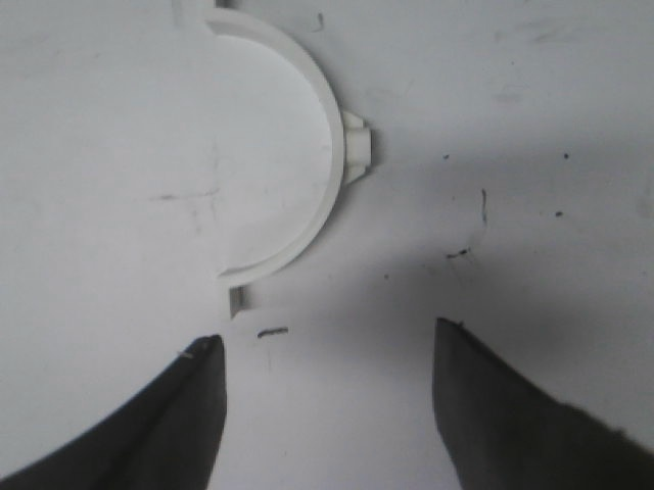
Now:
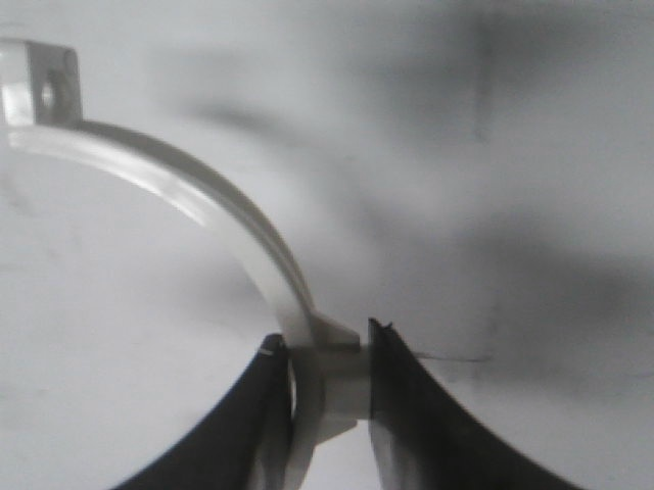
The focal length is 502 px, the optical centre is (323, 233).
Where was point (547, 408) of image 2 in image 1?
[265, 226]
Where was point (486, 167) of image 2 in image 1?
[174, 54]
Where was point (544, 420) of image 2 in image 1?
[265, 236]
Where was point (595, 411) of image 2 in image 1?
[299, 222]
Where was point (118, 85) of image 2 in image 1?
out of view
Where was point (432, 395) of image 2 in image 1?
on the gripper
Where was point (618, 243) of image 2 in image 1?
[274, 91]
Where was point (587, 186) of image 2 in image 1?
[241, 55]
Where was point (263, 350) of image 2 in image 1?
on the gripper
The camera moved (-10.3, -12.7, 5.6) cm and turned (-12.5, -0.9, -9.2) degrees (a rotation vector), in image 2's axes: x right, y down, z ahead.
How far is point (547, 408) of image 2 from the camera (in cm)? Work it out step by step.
In image 1: (265, 226)
Lens distortion: small
Corrected for the turn = (265, 226) rotated by (12.5, 0.9, 9.2) degrees = (282, 106)
Shift in y = 106 − 408 = -302 px
Pixels from centre = 106 − 233 = -127 px
Depth = (focal length × move down − pixels from centre × move ahead) / shift = (502 × (-12.7) − (-127) × 5.6) / (-302) = (-6375.4 − (-711.2)) / (-302) = -5664.2 / (-302) = 18.8 cm
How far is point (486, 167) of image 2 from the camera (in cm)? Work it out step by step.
In image 1: (174, 54)
Lens distortion: small
Corrected for the turn = (174, 54) rotated by (12.5, 0.9, 9.2) degrees = (209, -105)
Shift in x = 209 − 486 = -277 px
Pixels from centre = 209 − 323 = -114 px
Depth = (focal length × move right − pixels from centre × move ahead) / shift = (502 × (-10.3) − (-114) × 5.6) / (-277) = (-5170.6 − (-638.4)) / (-277) = -4532.2 / (-277) = 16.4 cm
